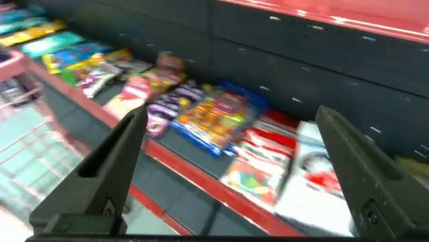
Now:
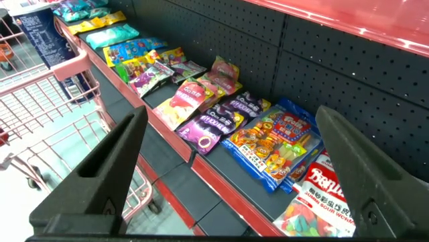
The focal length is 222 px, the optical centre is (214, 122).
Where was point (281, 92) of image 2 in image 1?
[219, 75]
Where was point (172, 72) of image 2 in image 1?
[119, 71]
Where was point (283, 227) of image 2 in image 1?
[228, 183]
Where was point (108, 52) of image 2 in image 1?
[50, 60]
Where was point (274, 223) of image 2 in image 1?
[220, 181]
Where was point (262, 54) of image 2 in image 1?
[197, 42]
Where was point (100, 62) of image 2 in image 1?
[42, 71]
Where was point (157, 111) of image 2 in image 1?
[107, 107]
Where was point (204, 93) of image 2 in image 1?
[151, 85]
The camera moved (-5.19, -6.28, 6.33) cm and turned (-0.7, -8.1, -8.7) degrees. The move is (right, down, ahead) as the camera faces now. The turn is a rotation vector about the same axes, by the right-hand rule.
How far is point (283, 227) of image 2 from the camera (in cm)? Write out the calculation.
In image 1: (228, 183)
Lens distortion: small
Without the rotation = (228, 183) rotated by (0.7, 8.1, 8.7) degrees = (250, 185)
Parallax in y = 185 - 227 = -42 px
Pixels from centre = 185 - 122 = 63 px
Depth = (focal length × move down - pixels from centre × move ahead) / parallax = (222 × (-6.28) - 63 × 6.33) / (-42) = (-1394.16 - 398.79) / (-42) = -1792.95 / (-42) = 42.7 cm
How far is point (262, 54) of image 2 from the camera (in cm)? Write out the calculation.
In image 1: (197, 42)
Lens distortion: small
Without the rotation = (197, 42) rotated by (0.7, 8.1, 8.7) degrees = (241, 39)
Parallax in x = 241 - 262 = -21 px
Pixels from centre = 241 - 214 = 27 px
Depth = (focal length × move right - pixels from centre × move ahead) / parallax = (222 × (-5.19) - 27 × 6.33) / (-21) = (-1152.18 - 170.91) / (-21) = -1323.09 / (-21) = 63.0 cm
